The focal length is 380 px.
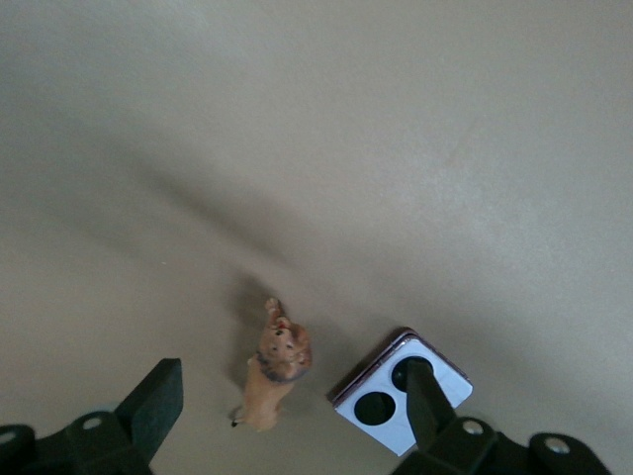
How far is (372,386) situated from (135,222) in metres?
0.198

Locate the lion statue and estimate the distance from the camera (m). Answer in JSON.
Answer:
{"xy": [275, 371], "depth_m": 0.216}

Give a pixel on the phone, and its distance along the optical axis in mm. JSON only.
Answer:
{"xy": [381, 404], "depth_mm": 278}

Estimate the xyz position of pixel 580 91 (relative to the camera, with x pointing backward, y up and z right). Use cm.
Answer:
(-24.4, 9.6, 16.7)

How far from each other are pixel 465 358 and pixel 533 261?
3.50 inches

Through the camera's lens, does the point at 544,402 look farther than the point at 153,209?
Yes

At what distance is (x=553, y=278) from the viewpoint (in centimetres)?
27.9

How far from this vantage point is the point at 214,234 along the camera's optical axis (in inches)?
10.09

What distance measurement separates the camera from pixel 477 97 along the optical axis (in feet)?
0.792

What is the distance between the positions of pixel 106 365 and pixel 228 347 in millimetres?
91

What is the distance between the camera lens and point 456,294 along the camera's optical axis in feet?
0.914

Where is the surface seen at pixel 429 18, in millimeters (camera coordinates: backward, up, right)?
(-227, 134, 66)

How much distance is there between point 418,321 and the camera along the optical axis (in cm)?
28.3

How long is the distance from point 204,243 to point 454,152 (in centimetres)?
17.6

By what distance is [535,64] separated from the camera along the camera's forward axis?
238 millimetres

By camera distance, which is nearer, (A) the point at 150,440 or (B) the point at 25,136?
(A) the point at 150,440

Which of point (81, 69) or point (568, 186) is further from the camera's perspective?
point (568, 186)

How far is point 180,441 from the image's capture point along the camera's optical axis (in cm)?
30.0

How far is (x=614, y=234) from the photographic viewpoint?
0.272 metres
